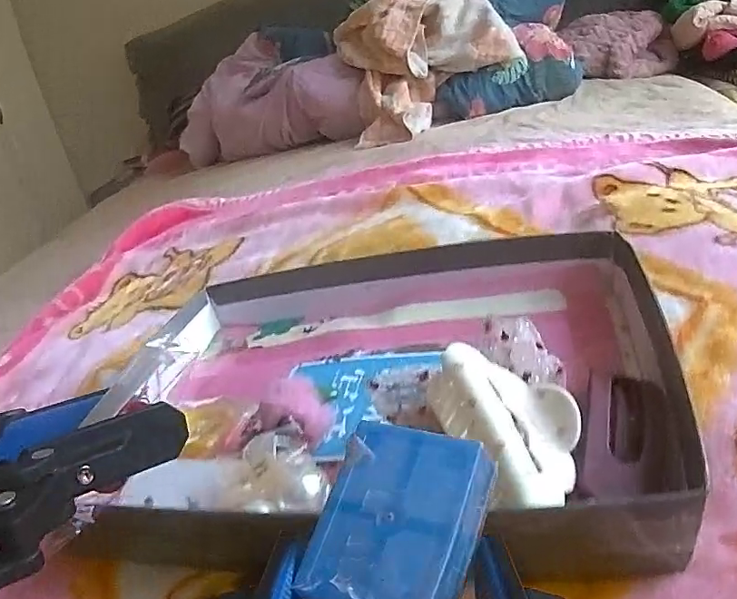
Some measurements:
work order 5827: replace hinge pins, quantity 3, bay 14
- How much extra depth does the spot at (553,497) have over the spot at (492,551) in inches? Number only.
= 2.4
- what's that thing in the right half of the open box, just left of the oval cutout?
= a claw hair clip
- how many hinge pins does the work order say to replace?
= it says to replace 3 hinge pins.
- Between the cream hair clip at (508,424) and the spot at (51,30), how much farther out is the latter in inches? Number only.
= 85.7
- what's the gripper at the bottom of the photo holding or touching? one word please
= case
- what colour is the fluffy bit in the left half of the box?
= the fluffy bit is pink.
